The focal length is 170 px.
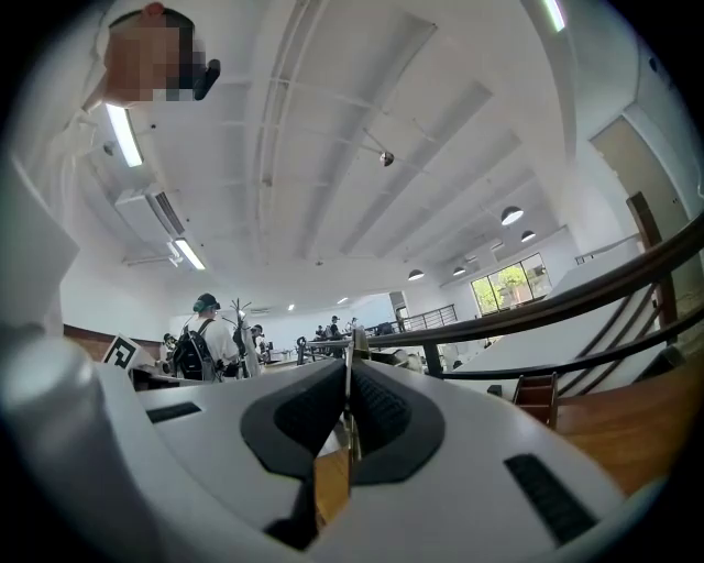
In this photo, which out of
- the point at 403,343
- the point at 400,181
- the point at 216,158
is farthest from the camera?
the point at 400,181

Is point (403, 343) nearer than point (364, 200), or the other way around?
point (403, 343)

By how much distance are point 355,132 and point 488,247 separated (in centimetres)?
589.4

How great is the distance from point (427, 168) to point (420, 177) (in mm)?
266

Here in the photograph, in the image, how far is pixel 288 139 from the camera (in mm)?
1953

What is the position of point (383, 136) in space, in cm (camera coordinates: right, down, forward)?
(55.2, -234.2, 223.6)

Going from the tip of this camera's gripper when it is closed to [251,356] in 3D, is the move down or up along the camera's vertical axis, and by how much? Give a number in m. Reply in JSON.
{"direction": "down", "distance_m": 0.982}

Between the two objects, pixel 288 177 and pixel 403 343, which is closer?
pixel 403 343

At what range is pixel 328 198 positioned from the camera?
10.582ft

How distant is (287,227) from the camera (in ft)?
12.674

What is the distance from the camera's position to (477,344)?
21.316ft

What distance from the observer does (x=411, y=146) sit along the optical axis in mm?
2482

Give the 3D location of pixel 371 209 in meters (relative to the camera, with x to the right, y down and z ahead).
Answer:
(0.549, -1.781, 4.087)

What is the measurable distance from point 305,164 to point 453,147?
2854 millimetres

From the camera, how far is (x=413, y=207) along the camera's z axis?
4131 mm

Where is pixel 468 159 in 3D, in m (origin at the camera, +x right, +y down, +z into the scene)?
(2.538, -2.551, 2.682)

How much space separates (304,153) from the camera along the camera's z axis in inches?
88.78

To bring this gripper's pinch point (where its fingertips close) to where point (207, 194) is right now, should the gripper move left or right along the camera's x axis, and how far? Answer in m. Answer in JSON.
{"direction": "left", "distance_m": 2.446}

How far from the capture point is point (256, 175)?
2147mm

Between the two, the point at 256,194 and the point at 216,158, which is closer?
the point at 216,158

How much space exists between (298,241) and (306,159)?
8.094ft

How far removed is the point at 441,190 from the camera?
3.595 meters

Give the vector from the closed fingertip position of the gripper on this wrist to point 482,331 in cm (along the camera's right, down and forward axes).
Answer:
(52.6, 15.5, 43.0)

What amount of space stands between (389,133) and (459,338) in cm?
308.5

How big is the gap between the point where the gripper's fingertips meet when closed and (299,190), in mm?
3496

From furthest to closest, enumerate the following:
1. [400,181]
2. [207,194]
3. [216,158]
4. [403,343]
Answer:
1. [400,181]
2. [207,194]
3. [216,158]
4. [403,343]

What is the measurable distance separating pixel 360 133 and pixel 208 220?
3254mm
